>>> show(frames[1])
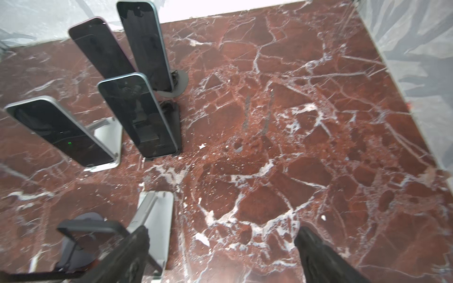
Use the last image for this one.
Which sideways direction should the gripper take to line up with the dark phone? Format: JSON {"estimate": "left"}
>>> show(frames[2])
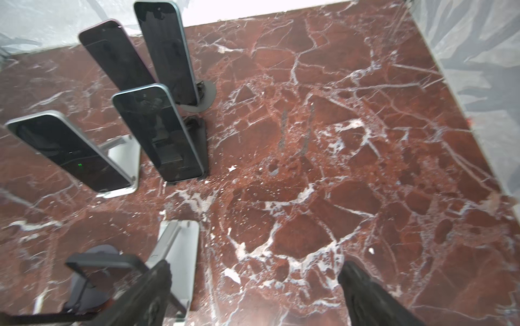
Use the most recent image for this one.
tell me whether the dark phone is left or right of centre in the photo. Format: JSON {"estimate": "left"}
